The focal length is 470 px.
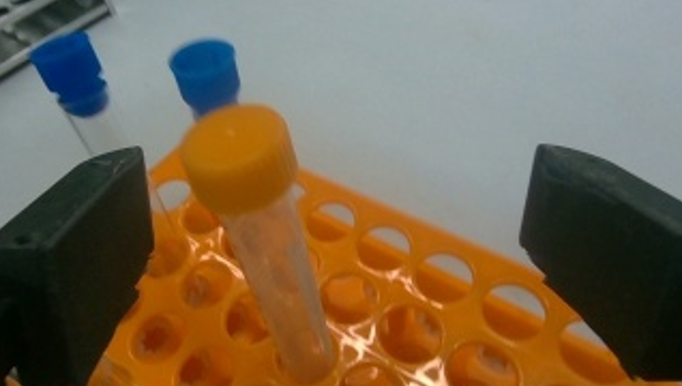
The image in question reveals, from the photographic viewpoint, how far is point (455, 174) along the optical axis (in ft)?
0.809

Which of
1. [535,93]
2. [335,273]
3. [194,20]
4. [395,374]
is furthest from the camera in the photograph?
[194,20]

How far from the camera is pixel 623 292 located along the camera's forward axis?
7.7cm

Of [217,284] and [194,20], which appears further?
[194,20]

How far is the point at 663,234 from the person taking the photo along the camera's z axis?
0.069 metres

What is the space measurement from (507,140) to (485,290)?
0.426ft

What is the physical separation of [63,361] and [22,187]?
0.858 ft

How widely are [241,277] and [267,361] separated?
0.103 ft

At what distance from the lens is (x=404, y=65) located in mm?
313

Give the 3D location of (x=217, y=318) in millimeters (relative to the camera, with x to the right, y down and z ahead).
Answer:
(-41, 41, 153)

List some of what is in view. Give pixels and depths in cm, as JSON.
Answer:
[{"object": "yellow-orange cap", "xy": [239, 157], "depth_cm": 8.0}, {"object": "orange rack", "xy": [451, 284], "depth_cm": 15.6}]

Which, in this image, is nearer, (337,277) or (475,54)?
(337,277)

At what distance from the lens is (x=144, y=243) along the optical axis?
90mm

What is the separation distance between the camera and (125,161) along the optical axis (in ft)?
0.278

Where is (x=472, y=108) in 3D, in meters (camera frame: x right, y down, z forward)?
(0.077, -0.050, 0.279)

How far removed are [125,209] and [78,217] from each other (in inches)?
0.55

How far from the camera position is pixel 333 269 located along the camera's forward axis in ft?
0.526

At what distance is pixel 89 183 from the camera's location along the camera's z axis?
3.02 inches
